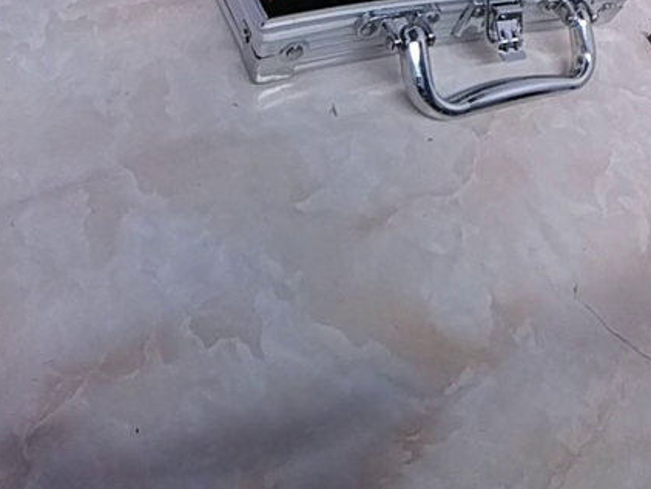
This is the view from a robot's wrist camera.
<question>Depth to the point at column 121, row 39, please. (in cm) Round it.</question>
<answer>20 centimeters</answer>
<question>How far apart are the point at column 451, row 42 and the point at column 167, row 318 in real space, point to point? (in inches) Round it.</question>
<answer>6 inches</answer>
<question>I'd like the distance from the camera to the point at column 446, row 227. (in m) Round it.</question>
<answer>0.19 meters</answer>
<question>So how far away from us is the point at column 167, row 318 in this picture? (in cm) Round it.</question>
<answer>16 centimeters</answer>
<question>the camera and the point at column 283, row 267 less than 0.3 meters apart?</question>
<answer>yes</answer>
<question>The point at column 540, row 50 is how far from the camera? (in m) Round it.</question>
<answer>0.24 meters</answer>
